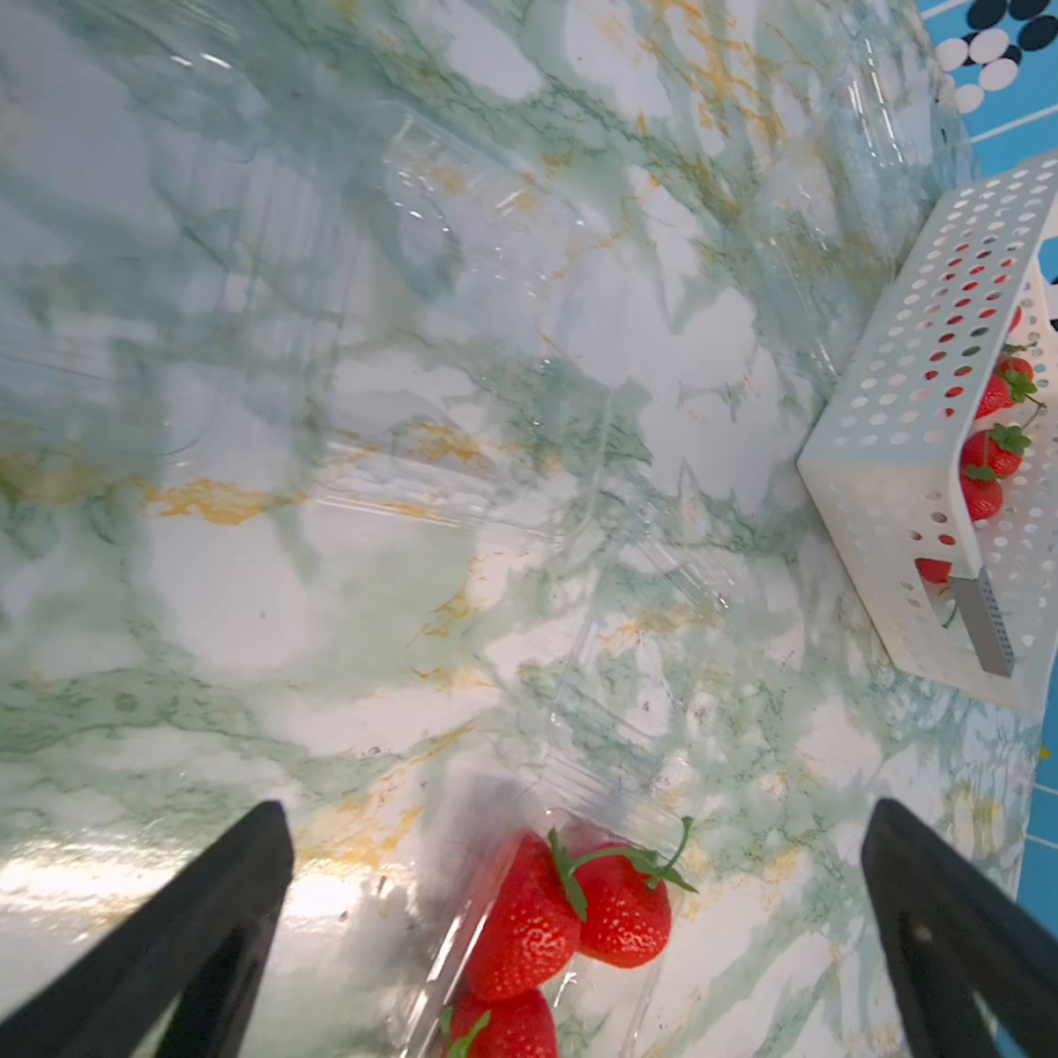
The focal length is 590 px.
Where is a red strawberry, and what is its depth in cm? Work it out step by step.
Position in the image: (529, 938)
Edges: (491, 909), (576, 946)
Span in the image = sqrt((576 - 491)^2 + (946 - 909)^2) = 93 px
Actual span: about 3.1 cm
Distance = focal length * actual span / span in the image = 590 * 3.1 / 93 = 19.7 cm
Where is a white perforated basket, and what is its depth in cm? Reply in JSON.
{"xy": [882, 453], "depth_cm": 29.6}
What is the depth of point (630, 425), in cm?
25.3
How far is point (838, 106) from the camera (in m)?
0.35
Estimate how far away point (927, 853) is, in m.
0.08
